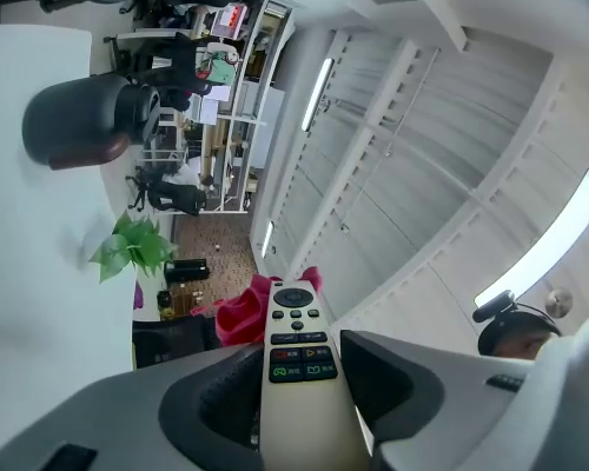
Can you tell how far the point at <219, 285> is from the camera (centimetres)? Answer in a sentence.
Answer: Along the camera's viewing axis, the point at <219, 285> is 426.9cm out.
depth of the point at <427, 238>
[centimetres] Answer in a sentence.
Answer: The point at <427, 238> has a depth from the camera of 154.3cm.
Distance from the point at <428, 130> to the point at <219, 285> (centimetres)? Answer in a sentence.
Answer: The point at <219, 285> and the point at <428, 130> sit about 495.2cm from each other.
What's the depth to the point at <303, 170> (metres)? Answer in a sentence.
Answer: In this image, the depth of the point at <303, 170> is roughly 3.443m.
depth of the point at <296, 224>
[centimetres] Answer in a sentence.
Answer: The estimated depth of the point at <296, 224> from the camera is 379.6cm.
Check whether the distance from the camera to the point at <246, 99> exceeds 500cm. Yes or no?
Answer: No.
